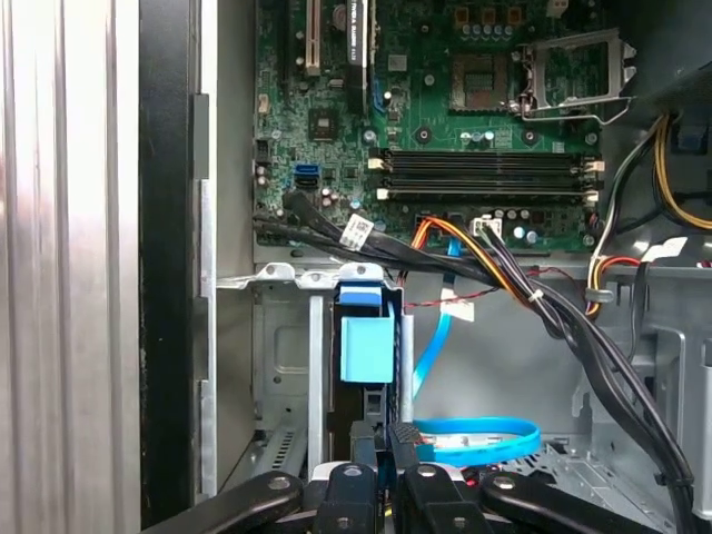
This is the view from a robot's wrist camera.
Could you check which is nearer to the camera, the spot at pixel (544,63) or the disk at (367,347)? The disk at (367,347).
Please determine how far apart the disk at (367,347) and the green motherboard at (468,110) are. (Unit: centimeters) 20.9 centimeters.
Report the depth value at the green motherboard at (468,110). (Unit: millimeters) 309 millimeters.
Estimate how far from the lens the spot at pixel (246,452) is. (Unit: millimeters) 302 millimeters.
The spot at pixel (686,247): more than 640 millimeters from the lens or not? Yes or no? No.
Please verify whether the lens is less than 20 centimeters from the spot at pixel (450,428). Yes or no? No.
